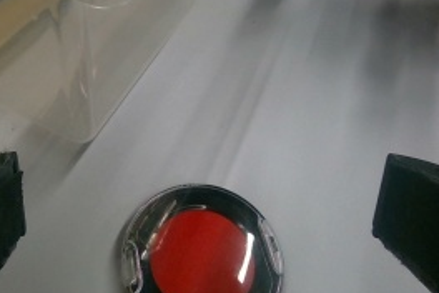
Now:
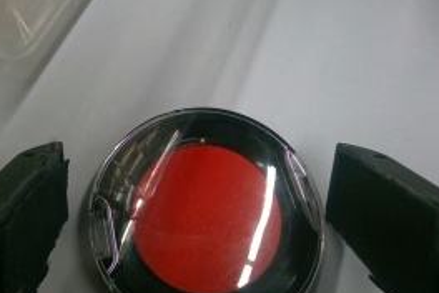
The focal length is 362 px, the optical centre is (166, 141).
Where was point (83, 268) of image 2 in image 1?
out of view
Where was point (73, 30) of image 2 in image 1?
[109, 121]
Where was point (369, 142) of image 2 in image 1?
[317, 216]
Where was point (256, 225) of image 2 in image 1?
[237, 267]
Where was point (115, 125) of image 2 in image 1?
[138, 192]
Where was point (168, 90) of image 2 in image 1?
[177, 170]
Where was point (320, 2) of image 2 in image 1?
[284, 115]
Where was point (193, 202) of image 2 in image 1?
[195, 249]
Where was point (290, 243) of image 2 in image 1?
[260, 282]
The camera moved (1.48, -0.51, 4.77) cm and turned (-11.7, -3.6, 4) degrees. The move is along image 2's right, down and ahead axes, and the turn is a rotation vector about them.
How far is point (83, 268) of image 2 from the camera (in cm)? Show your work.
Match in image 1: out of view, so can't triangulate
Depth ~ 10.0 cm
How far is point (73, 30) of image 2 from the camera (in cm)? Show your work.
Match in image 1: (109, 121)
Lens distortion: small
Corrected for the turn = (109, 121) rotated by (11.7, 3.6, -4) degrees = (127, 49)
Disparity in x = 127 - 73 = 54 px
Pixels from centre = 127 - 166 = -39 px
Depth = (focal length * move right - pixels from centre * move ahead) / disparity = (362 * 1.48 - (-39) * 4.77) / 54 = (535.76 - (-186.03)) / 54 = 721.79 / 54 = 13.4 cm
